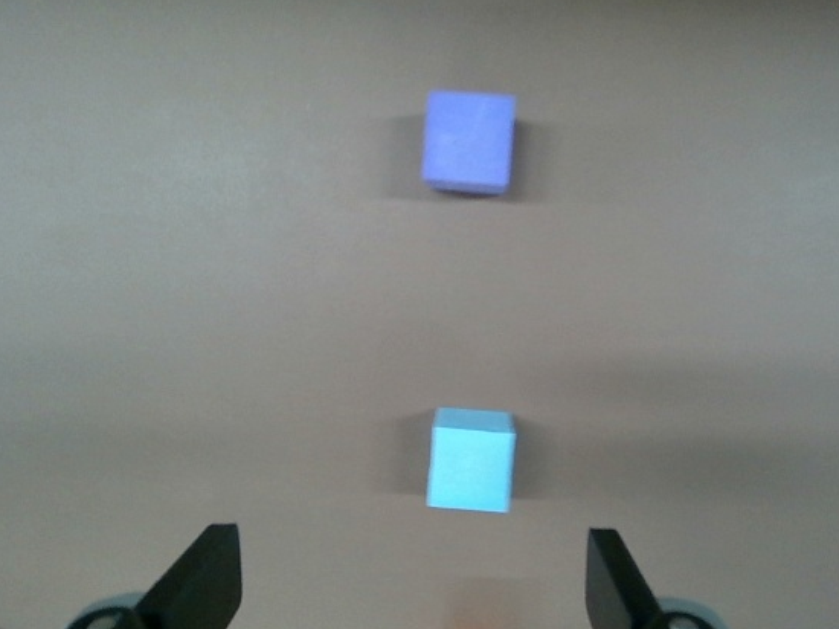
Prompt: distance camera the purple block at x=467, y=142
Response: Estimated at 0.410 m.

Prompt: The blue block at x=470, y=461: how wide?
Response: I'd estimate 0.060 m.

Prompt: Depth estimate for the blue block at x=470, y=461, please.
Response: It's roughly 0.431 m from the lens.

